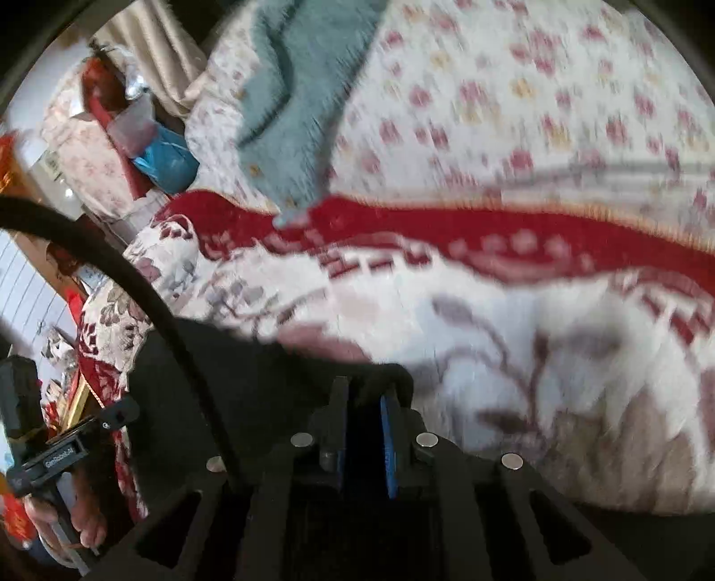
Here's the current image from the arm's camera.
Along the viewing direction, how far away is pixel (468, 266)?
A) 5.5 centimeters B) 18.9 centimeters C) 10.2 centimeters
B)
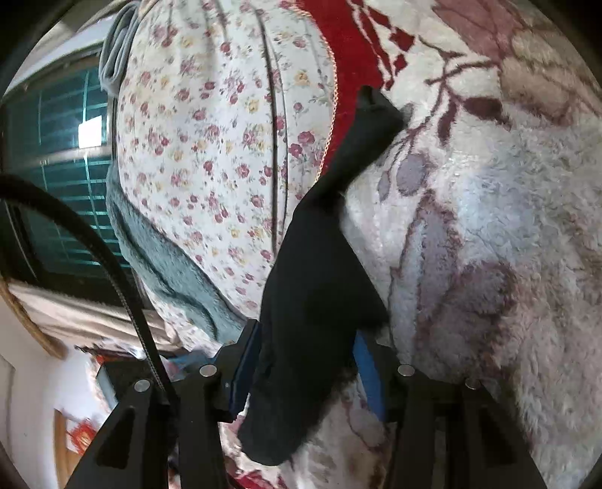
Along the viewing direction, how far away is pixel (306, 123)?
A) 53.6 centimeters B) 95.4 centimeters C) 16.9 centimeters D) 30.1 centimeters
D)
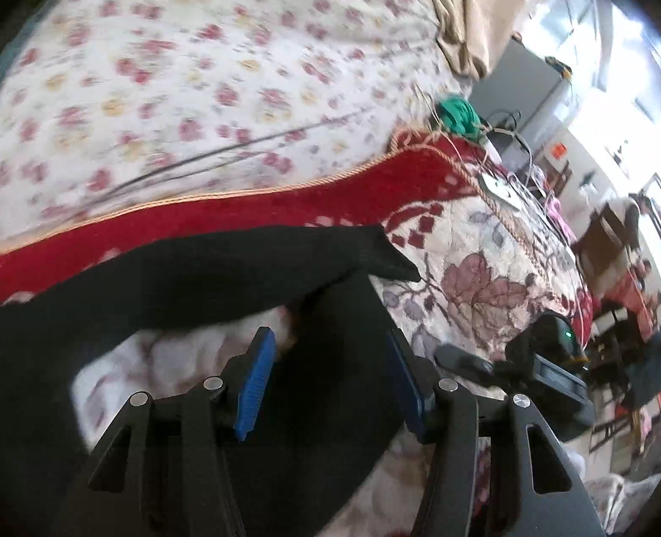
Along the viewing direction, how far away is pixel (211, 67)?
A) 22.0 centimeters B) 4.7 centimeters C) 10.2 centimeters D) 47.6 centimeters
A)
